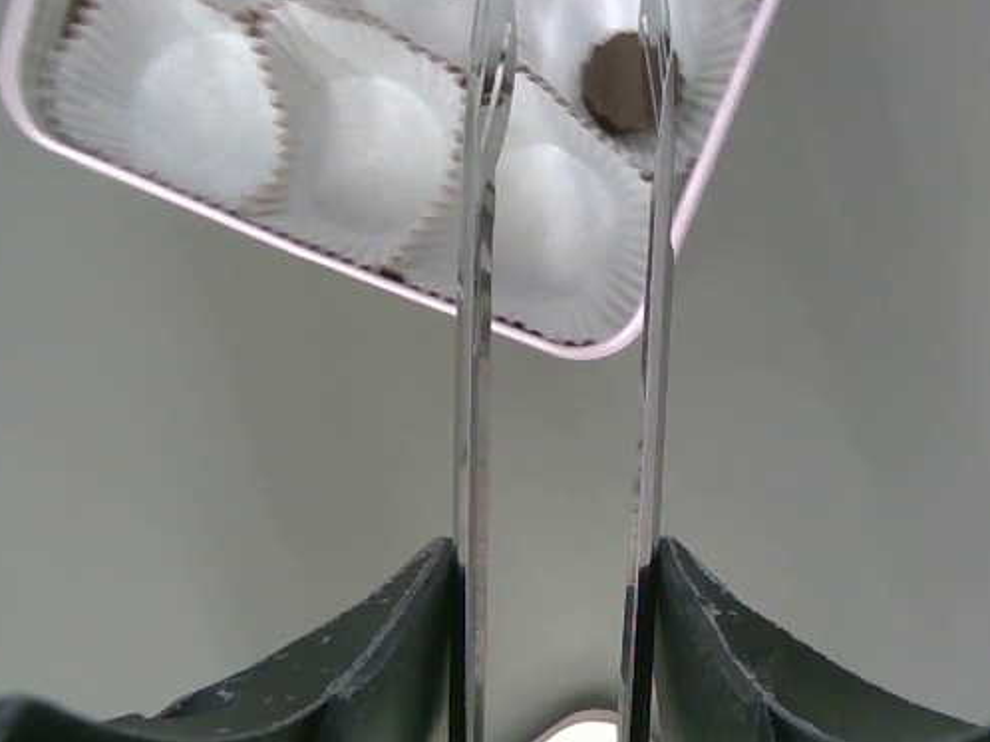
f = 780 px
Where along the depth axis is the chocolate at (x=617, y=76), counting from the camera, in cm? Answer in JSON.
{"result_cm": 21.5}
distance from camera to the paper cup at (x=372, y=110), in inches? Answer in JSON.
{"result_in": 9.6}
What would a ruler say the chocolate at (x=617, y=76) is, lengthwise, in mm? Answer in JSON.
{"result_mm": 28}
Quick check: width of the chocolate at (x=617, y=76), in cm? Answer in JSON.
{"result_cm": 1.8}
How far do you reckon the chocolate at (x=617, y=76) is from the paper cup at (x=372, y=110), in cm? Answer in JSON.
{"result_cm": 8.1}
